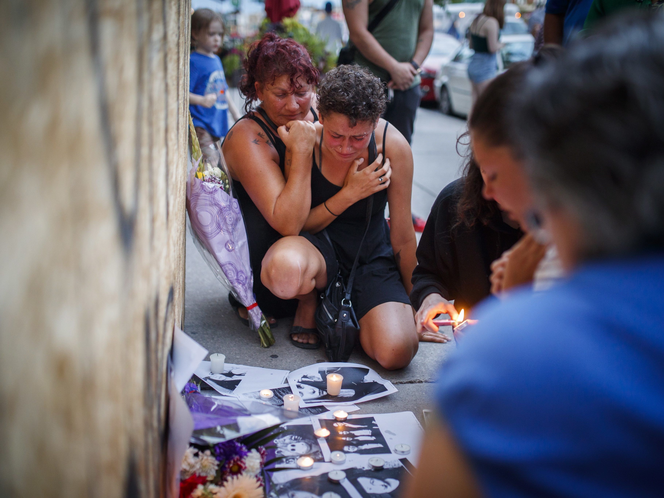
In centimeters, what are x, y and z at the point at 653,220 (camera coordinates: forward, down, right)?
(58, -3, 35)

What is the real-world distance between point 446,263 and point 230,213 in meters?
0.97

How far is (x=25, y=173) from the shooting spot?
0.49 m

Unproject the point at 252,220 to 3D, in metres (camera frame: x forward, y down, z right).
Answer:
(2.67, -0.14, -0.39)

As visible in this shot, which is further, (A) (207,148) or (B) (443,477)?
(A) (207,148)

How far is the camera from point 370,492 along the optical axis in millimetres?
1518

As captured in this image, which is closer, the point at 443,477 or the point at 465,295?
the point at 443,477

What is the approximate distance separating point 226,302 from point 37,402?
2505 millimetres

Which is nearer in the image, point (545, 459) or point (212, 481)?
point (545, 459)

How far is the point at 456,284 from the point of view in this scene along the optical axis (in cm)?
222

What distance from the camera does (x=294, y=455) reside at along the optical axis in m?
1.65

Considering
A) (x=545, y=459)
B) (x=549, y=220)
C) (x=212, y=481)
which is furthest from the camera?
(x=212, y=481)

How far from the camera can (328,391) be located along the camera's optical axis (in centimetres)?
208

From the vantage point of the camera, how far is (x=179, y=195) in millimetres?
1861

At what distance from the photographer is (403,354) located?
2330 mm

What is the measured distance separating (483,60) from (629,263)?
630 centimetres

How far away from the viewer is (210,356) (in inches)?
86.4

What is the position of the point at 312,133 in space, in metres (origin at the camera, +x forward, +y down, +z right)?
(2.48, -0.53, -0.09)

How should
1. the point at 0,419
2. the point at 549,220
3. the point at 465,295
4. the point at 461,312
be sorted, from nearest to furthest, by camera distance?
the point at 0,419 → the point at 549,220 → the point at 461,312 → the point at 465,295

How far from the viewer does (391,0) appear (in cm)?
358

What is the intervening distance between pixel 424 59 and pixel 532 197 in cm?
344

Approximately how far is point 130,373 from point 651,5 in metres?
2.61

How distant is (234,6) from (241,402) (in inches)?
574
